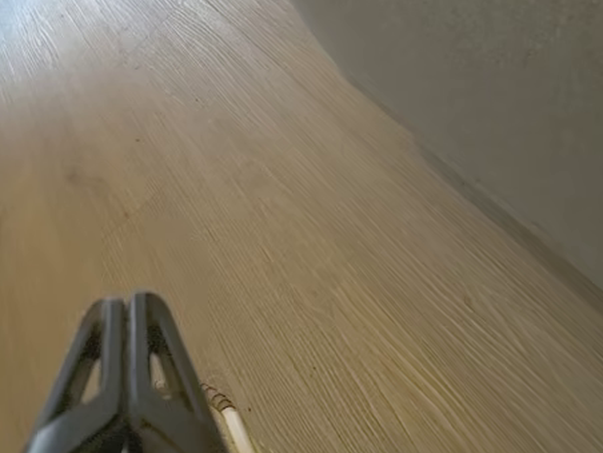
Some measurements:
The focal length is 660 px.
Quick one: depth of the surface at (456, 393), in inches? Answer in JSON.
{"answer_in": 21.2}
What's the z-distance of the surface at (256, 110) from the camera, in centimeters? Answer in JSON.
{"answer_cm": 79.4}
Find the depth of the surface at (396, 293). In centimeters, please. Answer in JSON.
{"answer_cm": 60.0}
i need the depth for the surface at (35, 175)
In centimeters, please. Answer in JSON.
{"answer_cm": 97.4}
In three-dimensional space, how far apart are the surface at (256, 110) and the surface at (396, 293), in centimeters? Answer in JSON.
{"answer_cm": 30.3}
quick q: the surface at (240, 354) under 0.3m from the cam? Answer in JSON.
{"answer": false}
